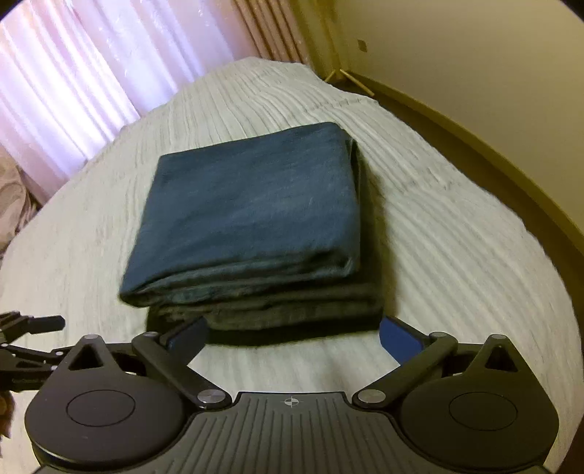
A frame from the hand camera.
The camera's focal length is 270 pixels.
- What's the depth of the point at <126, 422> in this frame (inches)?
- 1.6 inches
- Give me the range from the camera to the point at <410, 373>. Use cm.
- 6.3 centimeters
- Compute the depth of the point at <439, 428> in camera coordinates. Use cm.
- 4.0 centimeters
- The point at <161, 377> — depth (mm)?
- 65 millimeters
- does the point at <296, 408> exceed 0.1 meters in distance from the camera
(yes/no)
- no
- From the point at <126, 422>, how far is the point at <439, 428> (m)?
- 0.066 meters
